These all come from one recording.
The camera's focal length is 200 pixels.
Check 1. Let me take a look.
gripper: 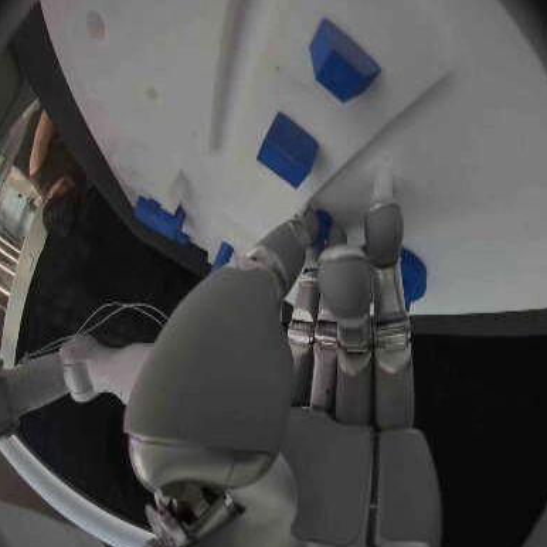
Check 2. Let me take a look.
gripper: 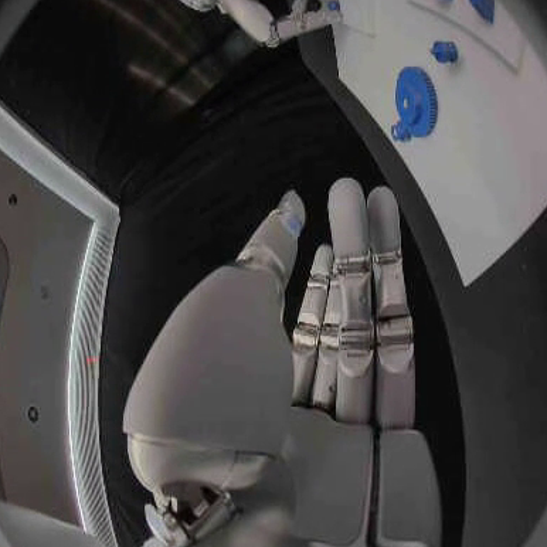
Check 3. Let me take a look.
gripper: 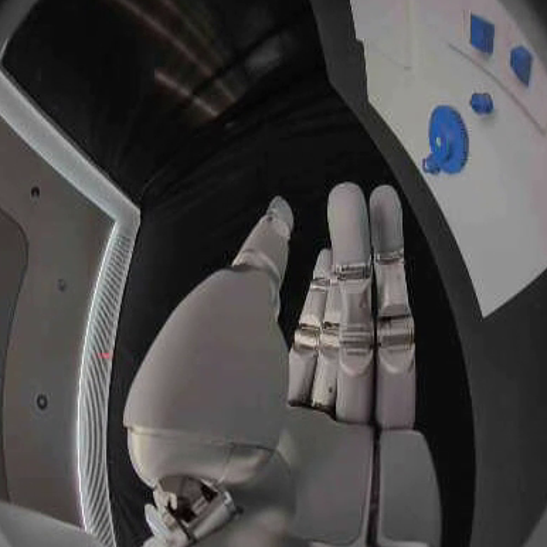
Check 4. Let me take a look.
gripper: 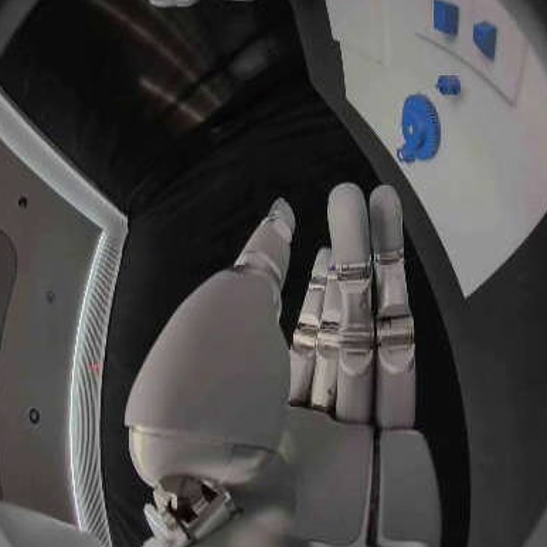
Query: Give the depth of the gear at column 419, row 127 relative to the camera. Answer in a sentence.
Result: The range from the camera to the gear at column 419, row 127 is 146 millimetres.
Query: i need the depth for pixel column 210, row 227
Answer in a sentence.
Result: In camera coordinates, pixel column 210, row 227 has a depth of 1036 millimetres.
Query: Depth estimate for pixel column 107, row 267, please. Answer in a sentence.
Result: In this image, the depth of pixel column 107, row 267 is roughly 1228 millimetres.
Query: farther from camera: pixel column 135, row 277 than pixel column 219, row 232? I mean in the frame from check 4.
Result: yes
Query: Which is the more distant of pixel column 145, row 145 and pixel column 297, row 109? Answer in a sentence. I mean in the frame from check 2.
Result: Seen from the camera, of pixel column 145, row 145 and pixel column 297, row 109 the further one is pixel column 145, row 145.
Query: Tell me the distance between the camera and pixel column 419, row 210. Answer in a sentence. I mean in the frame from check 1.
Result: Pixel column 419, row 210 has a depth from the camera of 84 millimetres.
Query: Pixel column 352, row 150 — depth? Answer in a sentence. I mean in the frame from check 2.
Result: Pixel column 352, row 150 has a depth from the camera of 768 millimetres.
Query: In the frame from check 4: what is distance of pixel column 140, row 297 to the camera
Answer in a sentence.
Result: The range from the camera to pixel column 140, row 297 is 1113 millimetres.
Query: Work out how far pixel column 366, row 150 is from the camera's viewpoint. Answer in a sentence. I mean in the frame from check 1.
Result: The image puts pixel column 366, row 150 at a depth of 75 millimetres.
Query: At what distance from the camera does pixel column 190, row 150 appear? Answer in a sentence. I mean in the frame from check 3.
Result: Pixel column 190, row 150 lies at roughly 1243 millimetres from the camera.
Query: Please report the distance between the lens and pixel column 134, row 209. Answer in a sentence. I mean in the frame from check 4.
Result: Looking through the camera, pixel column 134, row 209 is about 1437 millimetres away.
